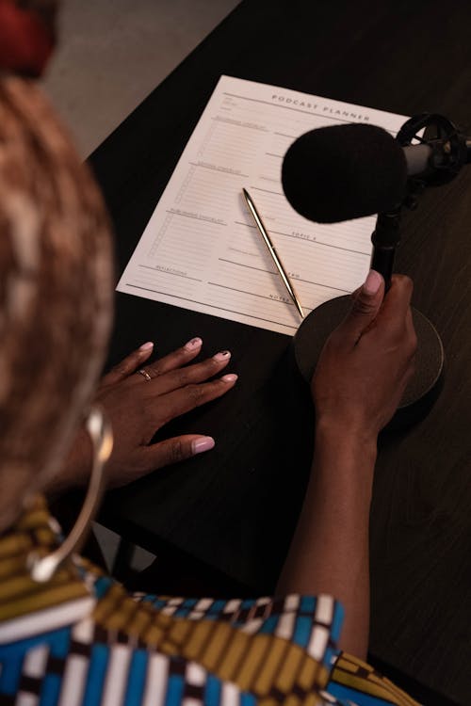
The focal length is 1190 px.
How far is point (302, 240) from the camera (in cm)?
130.1
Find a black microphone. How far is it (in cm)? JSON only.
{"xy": [383, 192], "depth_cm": 96.6}
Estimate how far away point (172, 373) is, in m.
1.213
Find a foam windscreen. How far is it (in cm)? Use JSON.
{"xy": [344, 172], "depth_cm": 95.4}
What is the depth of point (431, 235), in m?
1.279
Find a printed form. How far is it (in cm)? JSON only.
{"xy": [221, 223], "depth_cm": 132.1}
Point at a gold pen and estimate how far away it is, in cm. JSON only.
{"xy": [272, 251], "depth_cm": 128.7}
